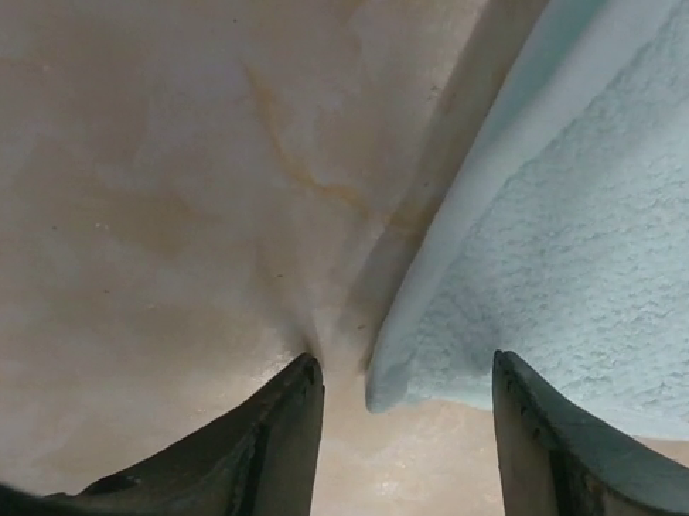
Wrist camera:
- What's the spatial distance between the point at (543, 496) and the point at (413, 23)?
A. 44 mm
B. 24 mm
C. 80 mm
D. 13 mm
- C.
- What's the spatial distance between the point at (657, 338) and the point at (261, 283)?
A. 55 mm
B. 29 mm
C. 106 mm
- C.
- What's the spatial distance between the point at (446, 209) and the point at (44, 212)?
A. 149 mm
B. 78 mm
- B.
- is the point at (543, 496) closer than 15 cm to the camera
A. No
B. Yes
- B.
